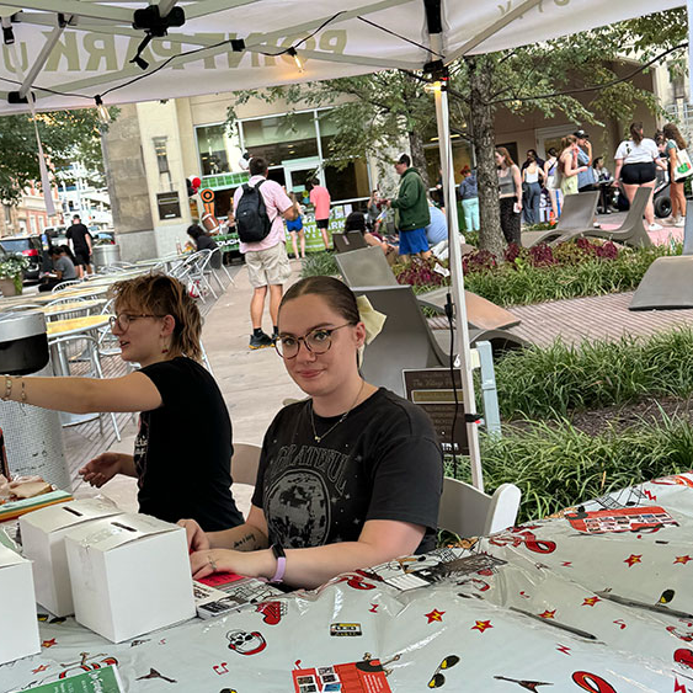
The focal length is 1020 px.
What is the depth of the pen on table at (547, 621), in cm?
189.3
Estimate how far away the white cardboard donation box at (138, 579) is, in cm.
202.5
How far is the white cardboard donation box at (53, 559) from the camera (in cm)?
223.6
